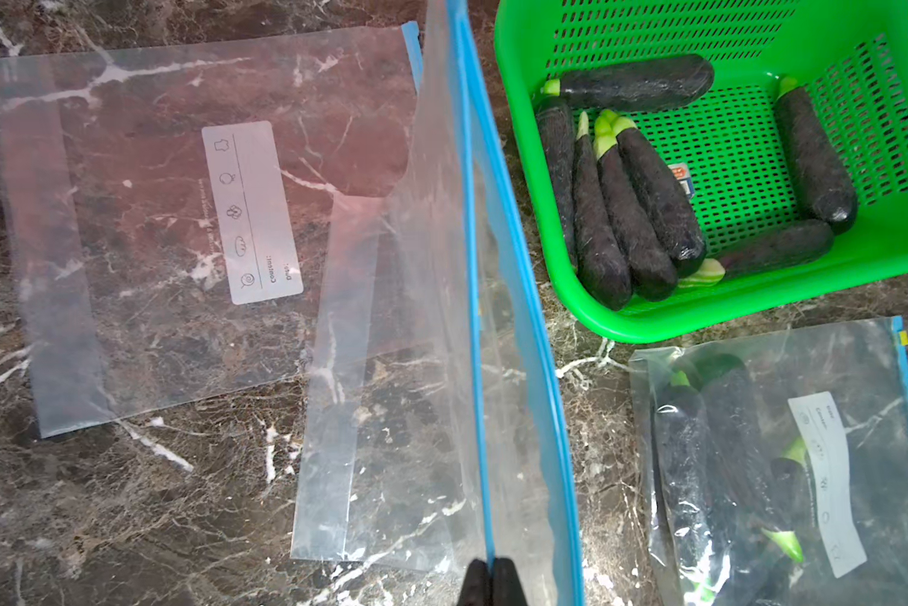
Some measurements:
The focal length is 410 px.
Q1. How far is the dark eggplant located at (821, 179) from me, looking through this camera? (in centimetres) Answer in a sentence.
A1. I'd estimate 39 cm.

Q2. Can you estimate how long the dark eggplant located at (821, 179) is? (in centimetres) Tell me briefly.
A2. close to 15 cm

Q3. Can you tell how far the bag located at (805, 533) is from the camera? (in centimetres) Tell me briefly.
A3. Depth: 35 cm.

